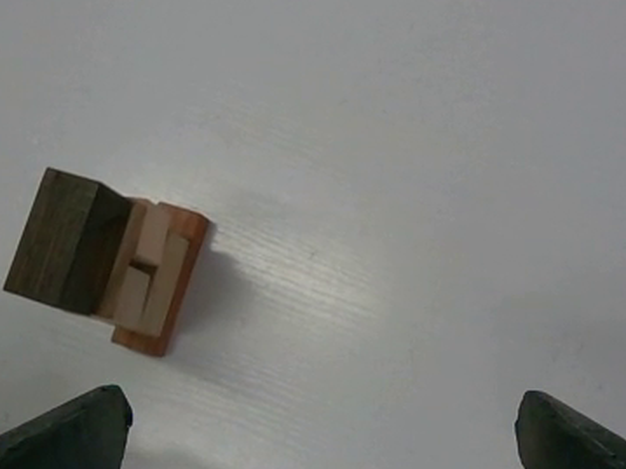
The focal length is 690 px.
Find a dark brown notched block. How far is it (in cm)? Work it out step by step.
Pixel: (75, 227)
Endpoints: (49, 303), (92, 180)
Span in the image = √((92 - 49)² + (303 - 180)²) = 130 px
Actual span ≈ 5.8 cm
Depth = focal length · actual span / span in the image = 690 · 5.8 / 130 = 30.8 cm
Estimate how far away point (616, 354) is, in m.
0.372
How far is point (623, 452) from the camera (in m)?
0.106
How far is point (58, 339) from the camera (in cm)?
42.8
